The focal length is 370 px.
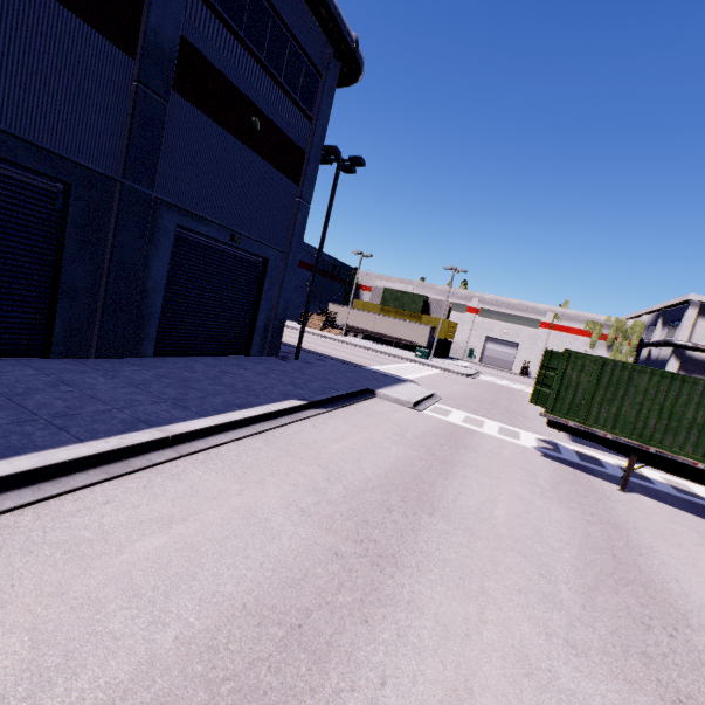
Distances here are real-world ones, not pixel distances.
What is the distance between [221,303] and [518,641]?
46.0 feet

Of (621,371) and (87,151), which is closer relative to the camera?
(87,151)

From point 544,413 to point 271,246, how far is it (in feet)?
40.2

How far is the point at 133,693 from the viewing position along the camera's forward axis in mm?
2750

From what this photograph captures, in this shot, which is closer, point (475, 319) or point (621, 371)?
point (621, 371)

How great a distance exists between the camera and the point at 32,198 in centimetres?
877

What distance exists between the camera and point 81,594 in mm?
3456

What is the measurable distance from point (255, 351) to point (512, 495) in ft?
40.6

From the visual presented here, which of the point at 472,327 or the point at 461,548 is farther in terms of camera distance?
the point at 472,327

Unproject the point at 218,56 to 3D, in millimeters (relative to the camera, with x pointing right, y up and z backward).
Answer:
(-4221, 9244, -11864)

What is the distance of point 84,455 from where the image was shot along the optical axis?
5341 millimetres

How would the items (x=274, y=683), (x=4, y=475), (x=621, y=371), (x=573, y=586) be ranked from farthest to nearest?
(x=621, y=371) > (x=573, y=586) > (x=4, y=475) > (x=274, y=683)

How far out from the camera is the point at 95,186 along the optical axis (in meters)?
9.61

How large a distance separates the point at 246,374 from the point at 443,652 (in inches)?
414

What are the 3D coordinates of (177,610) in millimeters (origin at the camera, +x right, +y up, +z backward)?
(-1694, -2498, -3531)

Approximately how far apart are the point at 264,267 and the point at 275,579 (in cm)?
1420

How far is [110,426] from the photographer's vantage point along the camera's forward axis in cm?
650

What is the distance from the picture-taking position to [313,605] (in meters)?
4.01

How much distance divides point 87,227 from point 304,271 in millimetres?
44802

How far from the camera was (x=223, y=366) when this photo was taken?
1339 cm

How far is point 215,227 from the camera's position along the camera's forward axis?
13413 millimetres

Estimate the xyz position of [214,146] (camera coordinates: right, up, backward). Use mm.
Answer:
(-4605, 6832, -12547)

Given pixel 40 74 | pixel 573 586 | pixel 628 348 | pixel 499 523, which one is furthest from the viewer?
pixel 628 348
